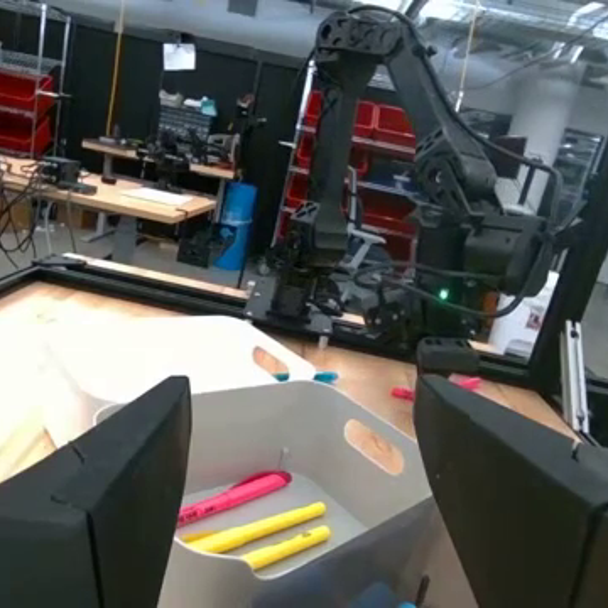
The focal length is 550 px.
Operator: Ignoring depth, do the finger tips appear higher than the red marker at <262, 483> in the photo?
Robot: Yes.
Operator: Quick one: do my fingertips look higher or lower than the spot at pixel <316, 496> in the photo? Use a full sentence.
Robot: The fingertips are higher in the photo.
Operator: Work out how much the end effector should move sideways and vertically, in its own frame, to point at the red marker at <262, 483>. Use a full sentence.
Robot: The gripper should go 8 mm to the left and 205 mm down.
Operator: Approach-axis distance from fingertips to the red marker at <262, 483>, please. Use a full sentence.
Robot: In the pointing direction, the distance still to close between the jaws and the red marker at <262, 483> is 240 mm.
